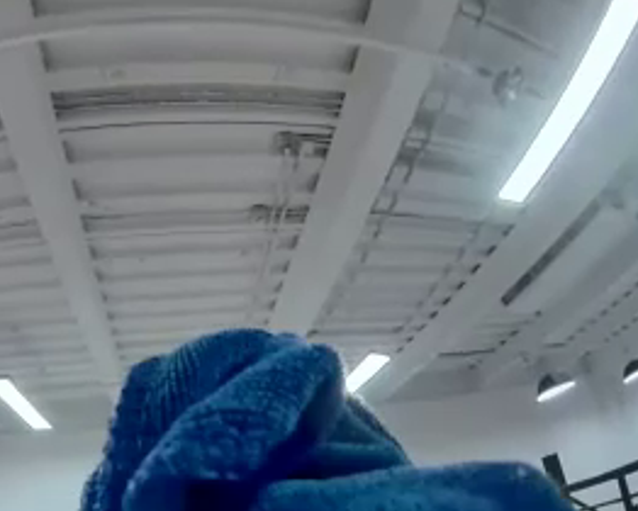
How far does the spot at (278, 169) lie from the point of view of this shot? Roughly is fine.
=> Maybe 209 centimeters.
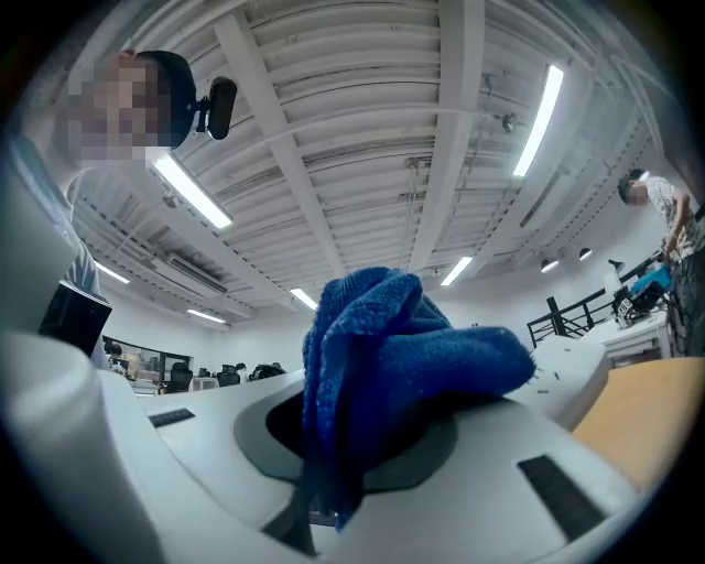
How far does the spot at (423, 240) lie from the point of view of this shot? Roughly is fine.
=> Maybe 242 centimeters.
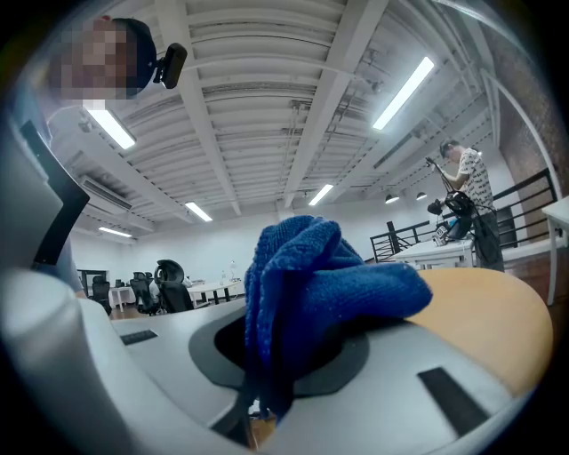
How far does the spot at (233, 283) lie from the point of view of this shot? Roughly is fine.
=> Maybe 208 centimeters.
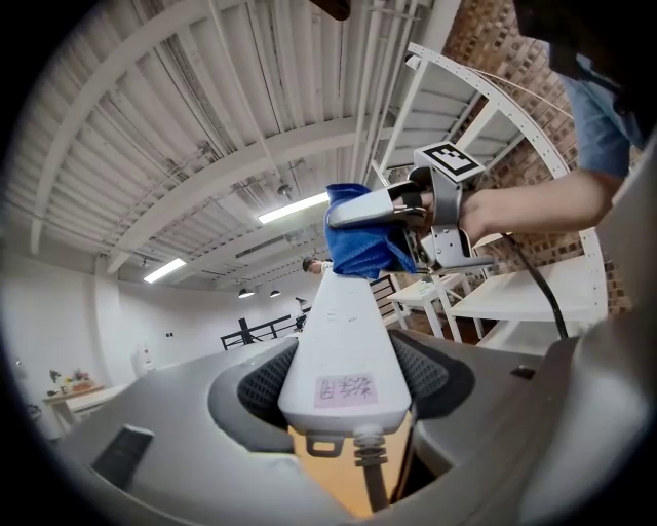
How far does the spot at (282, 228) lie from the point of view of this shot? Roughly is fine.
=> Maybe 304 centimeters.
